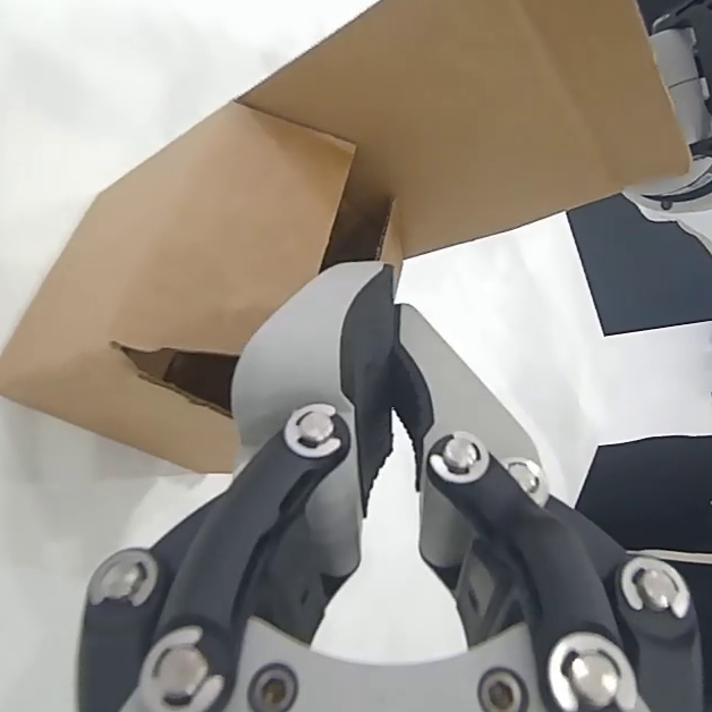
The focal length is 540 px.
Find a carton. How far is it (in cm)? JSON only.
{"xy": [499, 93], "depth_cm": 13.2}
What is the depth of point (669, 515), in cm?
69.8
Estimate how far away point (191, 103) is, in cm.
24.0
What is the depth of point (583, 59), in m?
0.120
